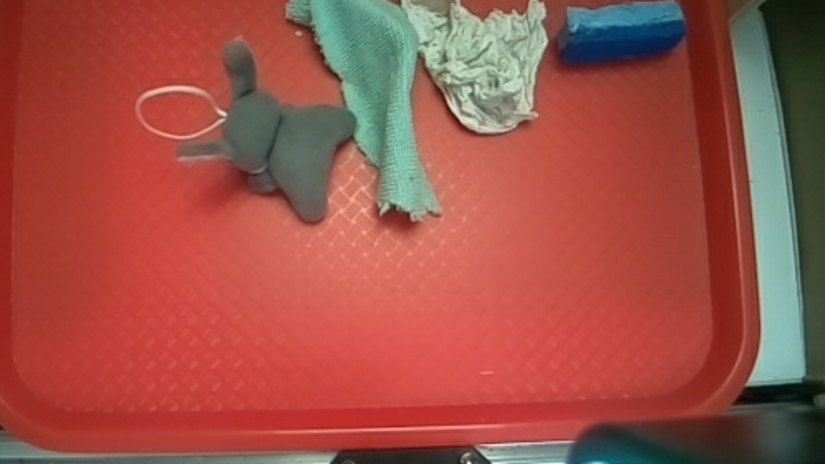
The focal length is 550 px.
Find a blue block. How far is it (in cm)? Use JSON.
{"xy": [620, 30], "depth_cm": 26.3}
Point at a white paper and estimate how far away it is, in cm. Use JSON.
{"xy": [484, 58], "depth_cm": 26.2}
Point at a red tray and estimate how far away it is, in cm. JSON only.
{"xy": [361, 386], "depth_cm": 28.1}
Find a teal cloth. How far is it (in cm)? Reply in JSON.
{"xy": [380, 90], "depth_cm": 27.3}
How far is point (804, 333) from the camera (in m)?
0.295
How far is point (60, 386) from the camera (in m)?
0.278
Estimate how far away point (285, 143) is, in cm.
25.7
